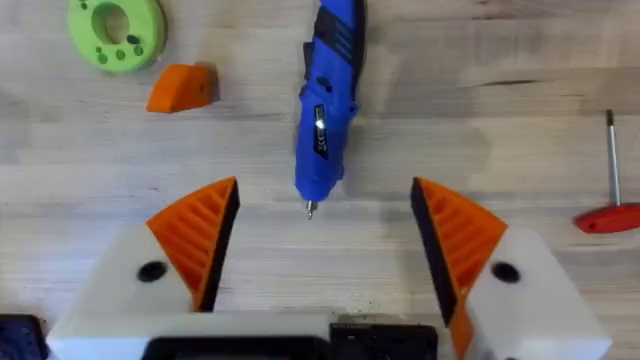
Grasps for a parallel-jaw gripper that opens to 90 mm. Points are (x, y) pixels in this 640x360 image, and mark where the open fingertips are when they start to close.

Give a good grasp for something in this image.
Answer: [[149, 52], [204, 127]]

